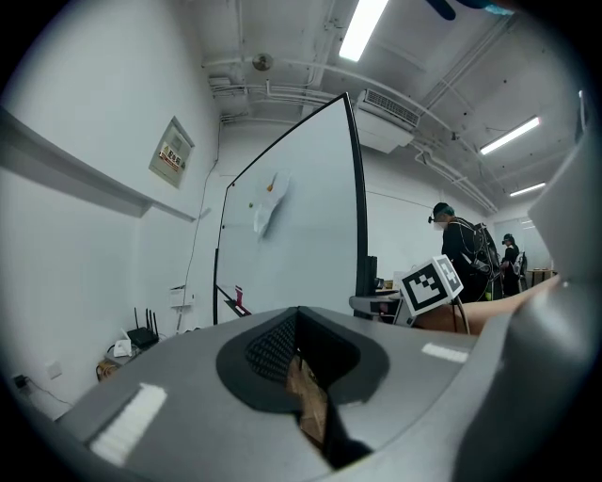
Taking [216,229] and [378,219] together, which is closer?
[216,229]

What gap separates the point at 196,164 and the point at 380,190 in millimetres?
2654

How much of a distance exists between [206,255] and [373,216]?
2435 millimetres

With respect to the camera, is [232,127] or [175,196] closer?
[175,196]

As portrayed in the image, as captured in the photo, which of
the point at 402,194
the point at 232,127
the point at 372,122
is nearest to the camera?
the point at 372,122

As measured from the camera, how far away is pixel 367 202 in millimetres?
2024

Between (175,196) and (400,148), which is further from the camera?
(400,148)

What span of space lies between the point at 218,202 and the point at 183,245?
69.5 cm

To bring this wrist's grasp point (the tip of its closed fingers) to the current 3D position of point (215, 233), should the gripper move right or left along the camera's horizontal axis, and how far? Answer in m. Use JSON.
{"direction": "left", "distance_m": 1.067}

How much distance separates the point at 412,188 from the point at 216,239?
3409 mm

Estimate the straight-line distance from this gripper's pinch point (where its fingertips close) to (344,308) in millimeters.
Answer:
228

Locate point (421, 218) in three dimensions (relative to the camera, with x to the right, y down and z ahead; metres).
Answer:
(2.362, -0.381, 2.211)

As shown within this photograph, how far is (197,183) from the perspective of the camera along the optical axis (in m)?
1.458

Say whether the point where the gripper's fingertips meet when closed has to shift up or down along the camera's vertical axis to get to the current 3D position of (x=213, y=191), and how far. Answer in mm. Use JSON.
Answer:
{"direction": "up", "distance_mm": 690}

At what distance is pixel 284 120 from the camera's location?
1.851 metres

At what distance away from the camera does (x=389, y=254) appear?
2.036m

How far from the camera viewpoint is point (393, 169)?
85.04 inches

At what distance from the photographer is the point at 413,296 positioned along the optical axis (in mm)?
170

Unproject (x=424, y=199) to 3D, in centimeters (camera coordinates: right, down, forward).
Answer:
(254.6, -80.2, 226.2)

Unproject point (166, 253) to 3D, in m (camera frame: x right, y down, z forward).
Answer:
(-1.330, 0.152, 1.129)

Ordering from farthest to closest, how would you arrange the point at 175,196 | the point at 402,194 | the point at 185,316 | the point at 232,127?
the point at 402,194 > the point at 232,127 > the point at 185,316 > the point at 175,196

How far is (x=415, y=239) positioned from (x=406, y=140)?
1.693 metres

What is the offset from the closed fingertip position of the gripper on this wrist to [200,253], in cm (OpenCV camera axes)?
(-126.3, 13.9, 150.3)

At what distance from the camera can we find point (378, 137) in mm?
1735

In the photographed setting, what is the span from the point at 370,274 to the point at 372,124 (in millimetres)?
2260

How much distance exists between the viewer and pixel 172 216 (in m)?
1.191

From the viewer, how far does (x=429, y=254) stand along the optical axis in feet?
7.268
